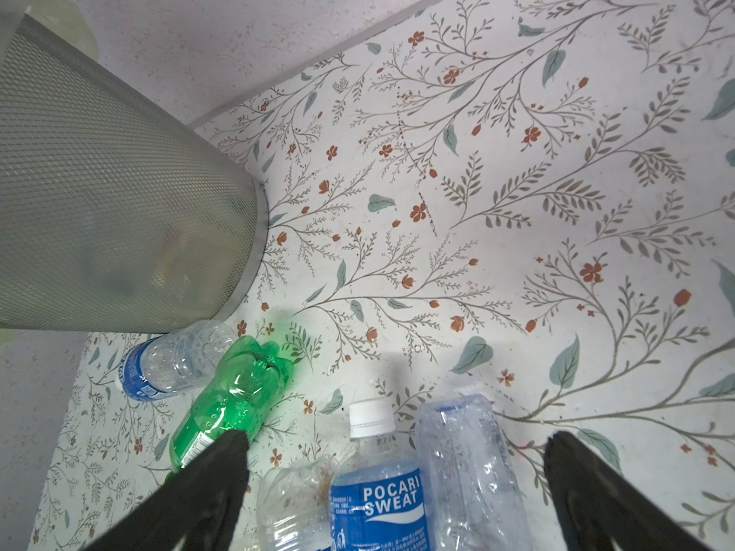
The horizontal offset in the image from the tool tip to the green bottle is 137 millimetres to the left.
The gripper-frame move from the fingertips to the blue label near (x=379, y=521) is 12 millimetres to the left, 108 millimetres down and 37 millimetres forward.
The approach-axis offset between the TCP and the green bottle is 141 millimetres.
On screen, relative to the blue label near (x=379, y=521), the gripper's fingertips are higher.
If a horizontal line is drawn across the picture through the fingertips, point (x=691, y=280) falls above it.
